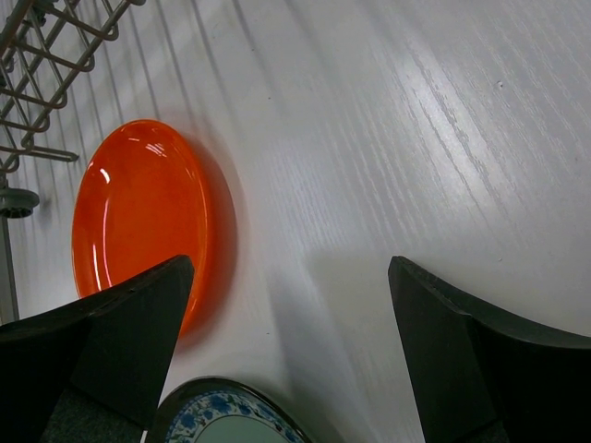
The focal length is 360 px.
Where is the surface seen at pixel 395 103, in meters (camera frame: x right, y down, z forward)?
(0.039, -0.049, 0.154)

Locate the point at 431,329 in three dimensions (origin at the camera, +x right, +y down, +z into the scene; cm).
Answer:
(3.6, 3.1, 10.1)

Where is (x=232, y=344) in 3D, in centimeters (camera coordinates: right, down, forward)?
(-4.0, 7.0, 20.1)

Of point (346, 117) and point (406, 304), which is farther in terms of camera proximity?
point (346, 117)

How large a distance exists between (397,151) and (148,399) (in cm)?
12.8

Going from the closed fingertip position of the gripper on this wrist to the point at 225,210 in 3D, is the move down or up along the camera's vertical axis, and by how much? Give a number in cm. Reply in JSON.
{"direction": "up", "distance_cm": 2.4}

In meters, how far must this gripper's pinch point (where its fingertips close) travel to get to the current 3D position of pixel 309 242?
0.029

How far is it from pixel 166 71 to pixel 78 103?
12.5 cm

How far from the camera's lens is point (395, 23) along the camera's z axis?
0.155 metres

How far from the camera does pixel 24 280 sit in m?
0.361

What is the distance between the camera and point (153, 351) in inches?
4.44

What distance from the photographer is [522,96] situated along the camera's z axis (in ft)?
0.420

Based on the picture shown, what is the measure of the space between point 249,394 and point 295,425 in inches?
1.12

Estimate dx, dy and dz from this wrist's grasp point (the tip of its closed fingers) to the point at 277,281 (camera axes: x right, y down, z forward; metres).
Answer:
(-0.007, 0.013, 0.036)

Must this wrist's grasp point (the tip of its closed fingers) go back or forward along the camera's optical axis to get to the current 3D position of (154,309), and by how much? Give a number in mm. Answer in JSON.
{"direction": "back", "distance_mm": 36}

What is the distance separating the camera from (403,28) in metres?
0.153

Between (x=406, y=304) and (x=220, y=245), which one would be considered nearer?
(x=406, y=304)

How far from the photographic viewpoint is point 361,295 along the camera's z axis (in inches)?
6.27

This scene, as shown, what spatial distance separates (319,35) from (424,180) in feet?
0.296

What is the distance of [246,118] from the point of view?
201mm

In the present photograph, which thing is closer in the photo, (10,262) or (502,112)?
(502,112)

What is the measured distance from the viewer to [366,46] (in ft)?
0.533

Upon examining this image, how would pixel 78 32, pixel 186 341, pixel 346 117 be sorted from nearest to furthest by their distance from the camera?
1. pixel 346 117
2. pixel 186 341
3. pixel 78 32

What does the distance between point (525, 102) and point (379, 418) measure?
0.136 m

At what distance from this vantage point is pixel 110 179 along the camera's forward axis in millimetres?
263

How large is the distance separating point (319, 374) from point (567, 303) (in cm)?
10.5

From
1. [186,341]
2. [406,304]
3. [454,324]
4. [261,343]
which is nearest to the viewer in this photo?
[454,324]
